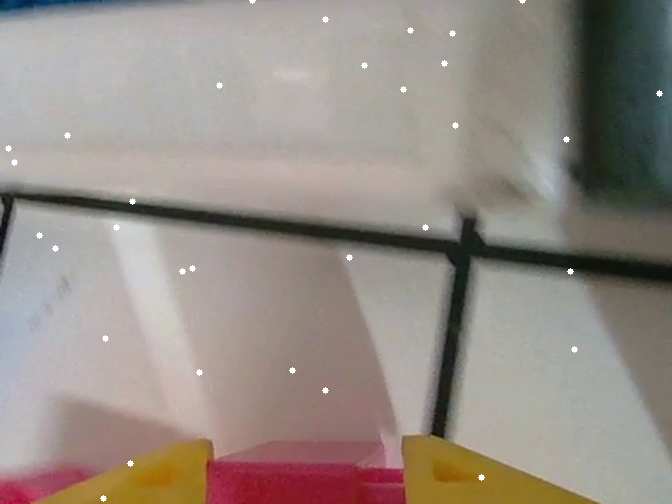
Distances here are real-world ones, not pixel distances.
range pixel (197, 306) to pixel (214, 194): 0.8 inches
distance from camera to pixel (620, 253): 4.2 inches
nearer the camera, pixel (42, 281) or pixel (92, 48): pixel (92, 48)
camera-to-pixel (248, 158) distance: 3.7 inches
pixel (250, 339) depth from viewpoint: 4.9 inches
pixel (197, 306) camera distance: 5.1 inches
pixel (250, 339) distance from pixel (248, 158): 1.6 inches
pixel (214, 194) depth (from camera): 5.2 inches
